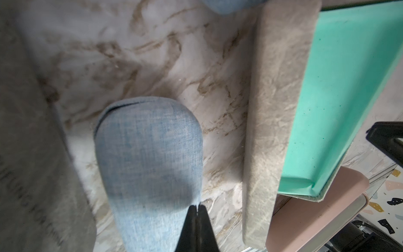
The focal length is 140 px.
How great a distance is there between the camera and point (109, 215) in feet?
0.40

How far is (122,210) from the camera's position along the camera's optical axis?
0.08 metres

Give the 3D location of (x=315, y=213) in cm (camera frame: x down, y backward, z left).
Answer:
(11.0, -19.4, -15.3)

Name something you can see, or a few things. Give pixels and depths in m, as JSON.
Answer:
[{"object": "closed light-blue case", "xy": [149, 163], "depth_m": 0.076}]

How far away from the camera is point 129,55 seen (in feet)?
0.27

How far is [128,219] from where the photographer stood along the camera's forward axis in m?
0.09

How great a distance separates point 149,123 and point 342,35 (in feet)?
0.43

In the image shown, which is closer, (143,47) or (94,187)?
(143,47)

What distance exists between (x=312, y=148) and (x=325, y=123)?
0.98 inches

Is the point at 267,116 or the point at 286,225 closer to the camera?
the point at 267,116

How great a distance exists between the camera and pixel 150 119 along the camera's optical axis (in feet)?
0.24

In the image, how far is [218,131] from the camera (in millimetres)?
130

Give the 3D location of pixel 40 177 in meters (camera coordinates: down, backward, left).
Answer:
(0.024, -0.068, 0.079)

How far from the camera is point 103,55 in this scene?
0.254 feet

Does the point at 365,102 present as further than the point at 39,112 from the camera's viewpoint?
Yes

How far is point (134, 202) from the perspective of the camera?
3.21 inches

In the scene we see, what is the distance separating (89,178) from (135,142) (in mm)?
64

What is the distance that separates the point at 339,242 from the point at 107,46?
50.6 centimetres
